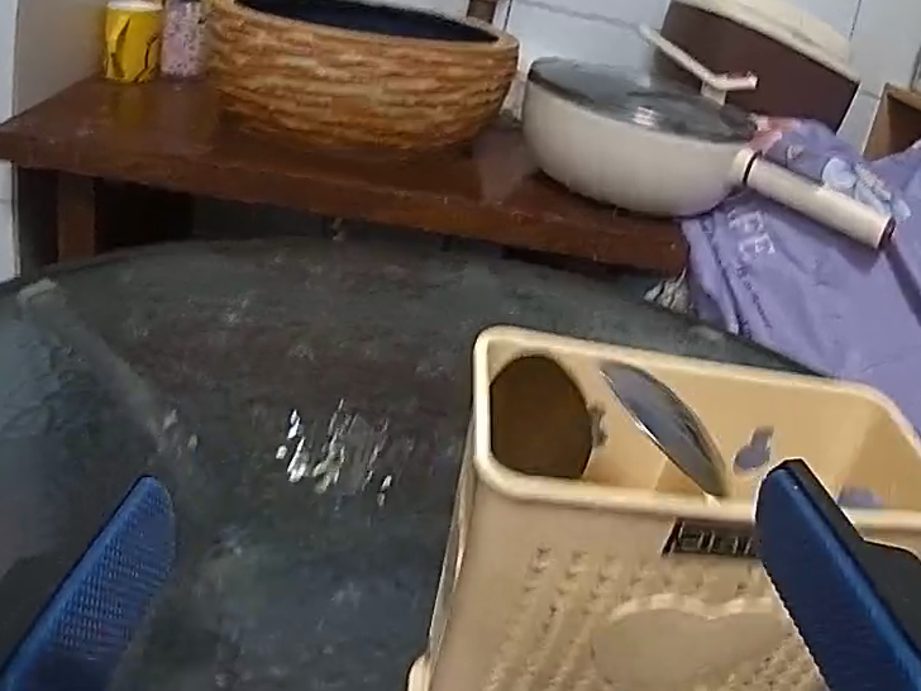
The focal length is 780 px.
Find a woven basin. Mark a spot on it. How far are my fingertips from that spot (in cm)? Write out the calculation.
Where the fingertips would meet: at (466, 456), depth ≈ 13.1 cm
Woven basin: at (338, 74), depth ≈ 77.9 cm
Forward = object depth - fingertip depth = 77.9 - 13.1 = 64.8 cm
Right of the fingertips ≈ -13.3 cm
Down from the fingertips ≈ -22.1 cm
Total distance = √(forward² + right² + down²) = √(64.8² + (-13.3)² + (-22.1)²) = 69.7 cm
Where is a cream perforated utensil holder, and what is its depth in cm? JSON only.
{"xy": [611, 651], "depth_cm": 19.4}
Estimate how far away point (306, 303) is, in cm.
54.8
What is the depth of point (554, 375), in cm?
23.1
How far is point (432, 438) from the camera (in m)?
0.43
